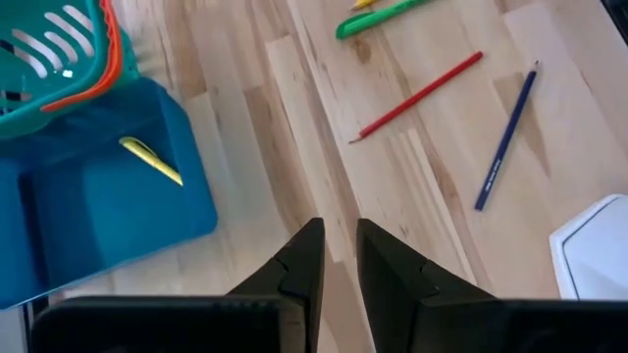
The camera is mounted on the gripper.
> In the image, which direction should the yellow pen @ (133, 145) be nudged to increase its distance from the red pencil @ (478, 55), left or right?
Left
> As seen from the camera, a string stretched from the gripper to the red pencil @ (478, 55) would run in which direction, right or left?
Right
